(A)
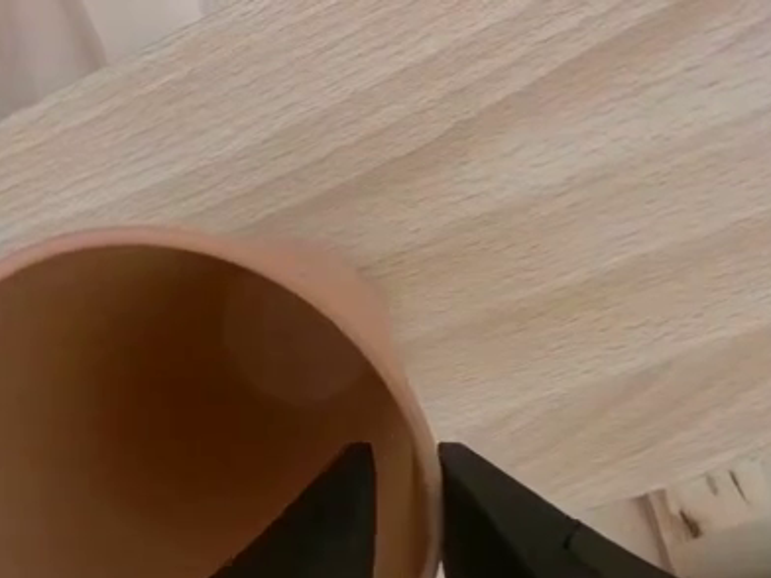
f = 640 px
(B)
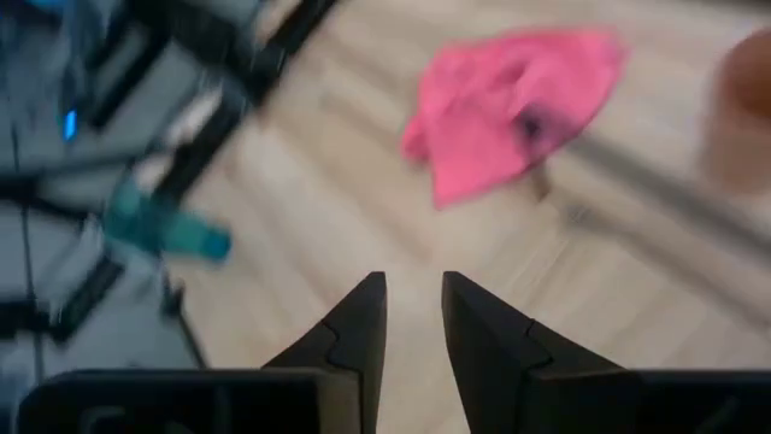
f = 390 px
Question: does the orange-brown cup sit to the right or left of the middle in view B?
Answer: Right.

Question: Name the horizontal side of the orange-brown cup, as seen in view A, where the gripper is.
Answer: Right.

